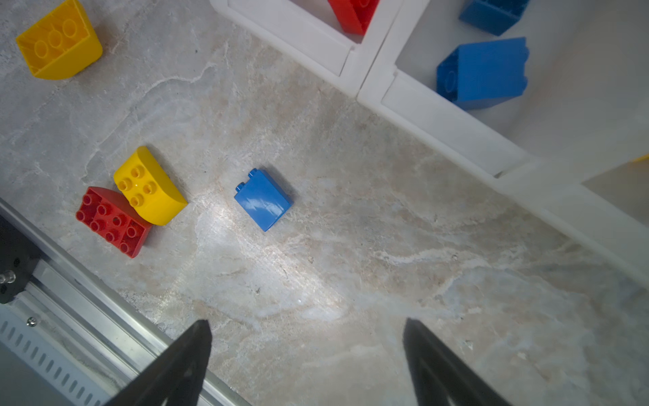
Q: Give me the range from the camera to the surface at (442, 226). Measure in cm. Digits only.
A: 18.9
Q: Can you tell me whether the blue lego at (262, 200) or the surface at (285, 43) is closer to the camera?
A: surface at (285, 43)
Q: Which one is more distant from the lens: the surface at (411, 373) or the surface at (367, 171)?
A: surface at (367, 171)
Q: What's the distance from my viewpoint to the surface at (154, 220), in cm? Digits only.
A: 20.4
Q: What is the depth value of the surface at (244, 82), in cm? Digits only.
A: 19.4
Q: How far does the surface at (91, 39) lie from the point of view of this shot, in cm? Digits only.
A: 18.6
